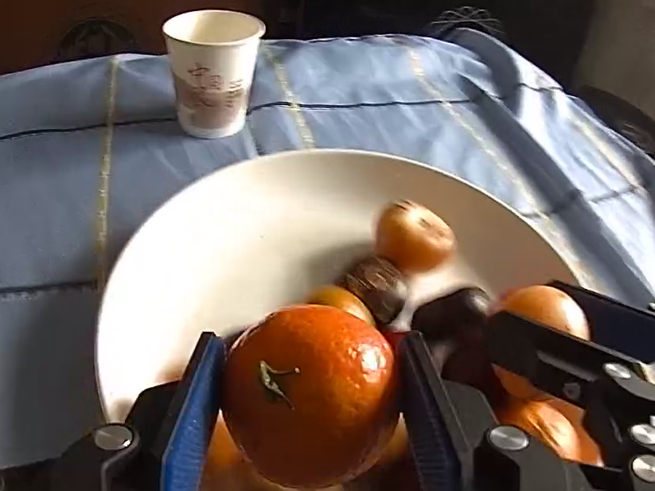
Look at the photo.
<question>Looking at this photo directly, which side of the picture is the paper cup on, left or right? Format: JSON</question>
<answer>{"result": "left"}</answer>
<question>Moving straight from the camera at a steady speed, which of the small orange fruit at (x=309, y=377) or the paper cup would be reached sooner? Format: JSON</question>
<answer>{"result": "the small orange fruit"}</answer>
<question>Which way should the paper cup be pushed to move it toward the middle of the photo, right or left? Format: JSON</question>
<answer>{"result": "right"}</answer>
